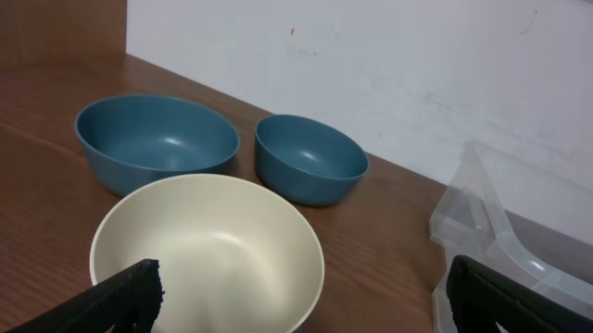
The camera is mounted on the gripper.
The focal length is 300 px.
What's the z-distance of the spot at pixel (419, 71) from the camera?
53.7 cm
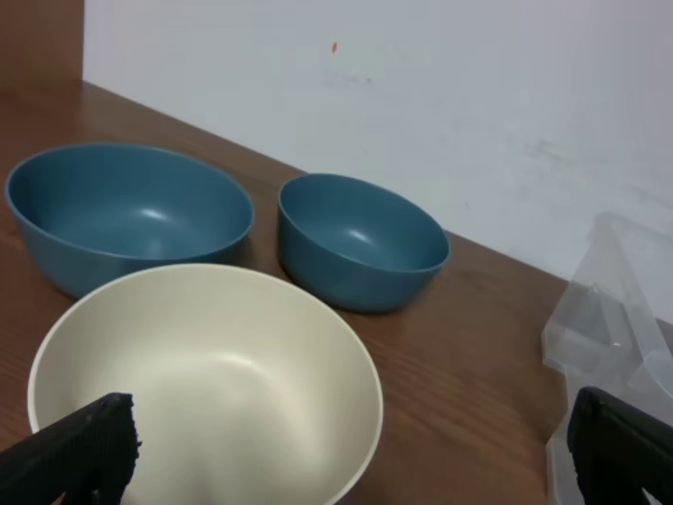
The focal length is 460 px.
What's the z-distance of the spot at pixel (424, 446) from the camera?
30.6 cm
